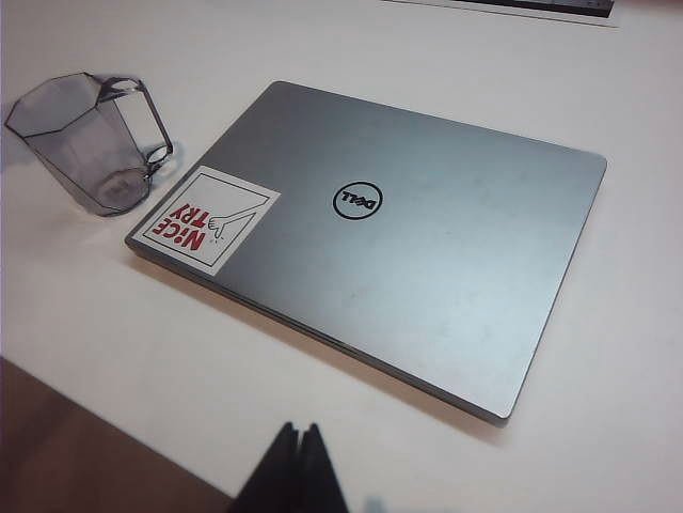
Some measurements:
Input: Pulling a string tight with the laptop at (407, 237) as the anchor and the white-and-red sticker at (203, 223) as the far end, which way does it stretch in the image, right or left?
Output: left
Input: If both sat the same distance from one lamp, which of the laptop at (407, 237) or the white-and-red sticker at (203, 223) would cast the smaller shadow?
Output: the white-and-red sticker
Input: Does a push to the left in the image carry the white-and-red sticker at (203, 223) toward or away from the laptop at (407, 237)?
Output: away from
